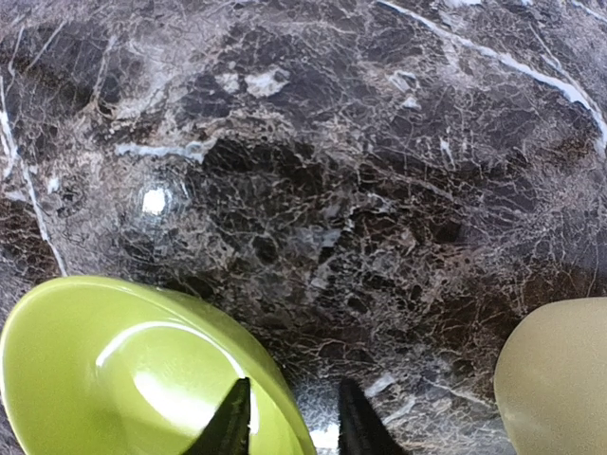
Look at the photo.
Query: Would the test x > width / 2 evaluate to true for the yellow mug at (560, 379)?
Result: yes
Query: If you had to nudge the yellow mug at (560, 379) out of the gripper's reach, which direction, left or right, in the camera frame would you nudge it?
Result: right
